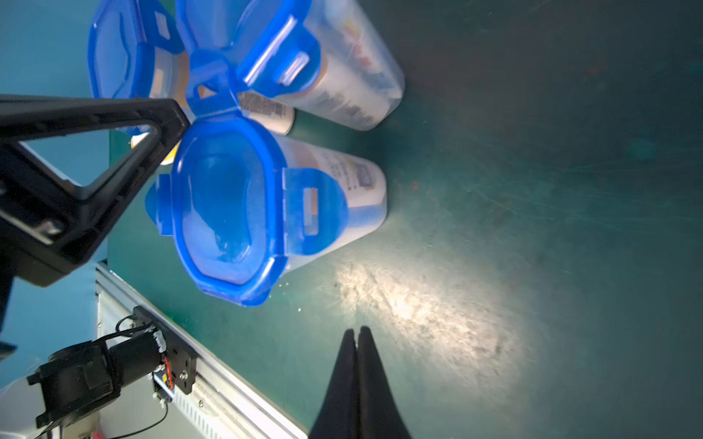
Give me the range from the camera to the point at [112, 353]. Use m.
0.382
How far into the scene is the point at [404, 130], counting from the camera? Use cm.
22.2
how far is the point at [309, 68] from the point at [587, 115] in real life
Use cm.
18.3
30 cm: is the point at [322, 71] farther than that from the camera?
No.
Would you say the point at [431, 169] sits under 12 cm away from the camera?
No.
